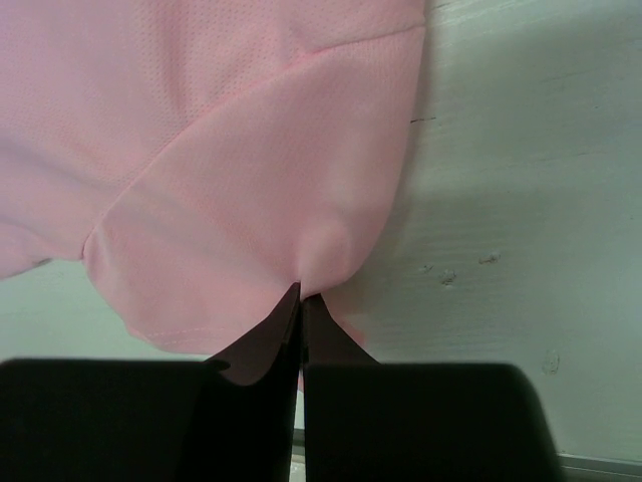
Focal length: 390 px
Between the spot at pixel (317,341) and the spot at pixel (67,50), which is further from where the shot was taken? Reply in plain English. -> In this photo, of the spot at pixel (67,50) and the spot at pixel (317,341), the more distant one is the spot at pixel (67,50).
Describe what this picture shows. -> A black two-fingered gripper is pinching a piece of pink fabric clothing that lies on a pale, scuffed surface.
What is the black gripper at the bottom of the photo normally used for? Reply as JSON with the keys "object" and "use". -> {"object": "black gripper", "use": "grasping and holding things"}
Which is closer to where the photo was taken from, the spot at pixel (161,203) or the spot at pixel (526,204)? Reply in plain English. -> Of the spot at pixel (161,203) and the spot at pixel (526,204), the shallower in depth is the spot at pixel (526,204).
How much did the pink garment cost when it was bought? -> Can't tell from the photo.
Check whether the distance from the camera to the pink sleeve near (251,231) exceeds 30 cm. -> No
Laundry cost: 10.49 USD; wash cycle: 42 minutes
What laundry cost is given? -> The laundry cost given is 10.49 USD.
